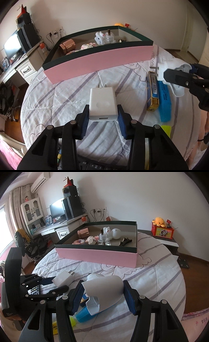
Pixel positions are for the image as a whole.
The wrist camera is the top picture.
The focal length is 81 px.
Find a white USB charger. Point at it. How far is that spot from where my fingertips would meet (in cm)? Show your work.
Where the fingertips would meet: at (102, 106), depth ≈ 13.1 cm
White USB charger: at (102, 100), depth ≈ 11.1 cm
Forward = object depth - fingertip depth = 11.1 - 13.1 = -2.0 cm
Right of the fingertips ≈ 0.1 cm
Down from the fingertips ≈ -1.4 cm
Total distance = √(forward² + right² + down²) = √((-2.0)² + 0.1² + (-1.4)²) = 2.4 cm
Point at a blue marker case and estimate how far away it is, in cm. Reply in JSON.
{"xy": [165, 101], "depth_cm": 10.2}
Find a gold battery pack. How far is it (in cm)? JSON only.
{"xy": [153, 91], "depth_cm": 11.3}
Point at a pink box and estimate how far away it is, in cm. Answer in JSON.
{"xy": [99, 65], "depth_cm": 17.2}
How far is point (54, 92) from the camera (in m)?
0.155
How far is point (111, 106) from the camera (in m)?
0.105
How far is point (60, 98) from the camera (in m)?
0.143
